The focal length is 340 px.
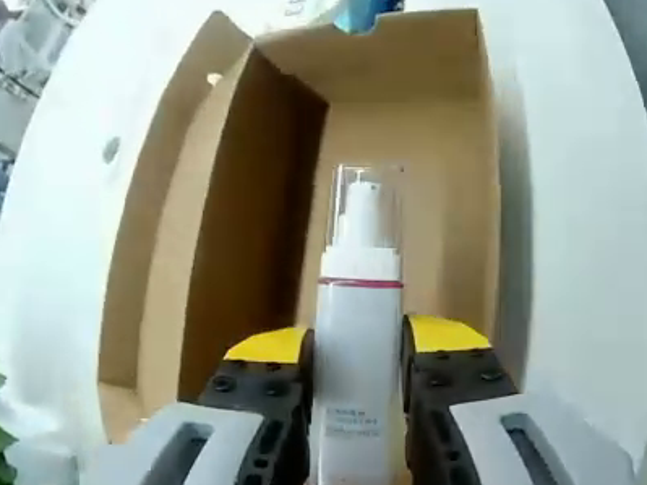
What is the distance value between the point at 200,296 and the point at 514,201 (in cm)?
20.9

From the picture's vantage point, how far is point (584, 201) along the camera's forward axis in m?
0.19

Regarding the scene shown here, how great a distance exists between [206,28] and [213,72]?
1.87 inches

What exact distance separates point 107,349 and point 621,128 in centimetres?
47.6

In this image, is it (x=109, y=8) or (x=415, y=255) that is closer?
(x=415, y=255)

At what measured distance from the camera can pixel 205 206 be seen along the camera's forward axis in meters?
0.19

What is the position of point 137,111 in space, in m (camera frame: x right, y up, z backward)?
(-0.258, 0.164, -0.394)

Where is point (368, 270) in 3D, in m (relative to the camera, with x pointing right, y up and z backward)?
(0.014, -0.009, -0.107)

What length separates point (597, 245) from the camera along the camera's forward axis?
179 mm

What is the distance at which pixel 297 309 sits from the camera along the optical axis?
0.25 m

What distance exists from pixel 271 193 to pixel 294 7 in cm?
15.7

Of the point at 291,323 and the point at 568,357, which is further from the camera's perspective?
the point at 291,323

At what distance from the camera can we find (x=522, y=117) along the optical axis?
213 mm

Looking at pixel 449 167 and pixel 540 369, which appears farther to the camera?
pixel 449 167

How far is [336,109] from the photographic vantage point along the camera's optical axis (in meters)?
0.27

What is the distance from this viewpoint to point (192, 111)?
1.027ft

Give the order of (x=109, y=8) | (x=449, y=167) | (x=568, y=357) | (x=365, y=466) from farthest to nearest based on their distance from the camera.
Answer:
(x=109, y=8), (x=449, y=167), (x=568, y=357), (x=365, y=466)

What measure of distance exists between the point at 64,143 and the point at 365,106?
562mm

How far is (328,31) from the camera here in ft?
0.61

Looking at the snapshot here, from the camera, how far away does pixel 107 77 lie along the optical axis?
18.39 inches

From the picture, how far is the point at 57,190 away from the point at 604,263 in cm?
70.1

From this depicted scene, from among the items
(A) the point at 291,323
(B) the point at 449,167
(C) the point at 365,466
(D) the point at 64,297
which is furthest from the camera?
(D) the point at 64,297

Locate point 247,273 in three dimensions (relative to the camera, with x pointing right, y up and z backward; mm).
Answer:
(-50, -21, -222)
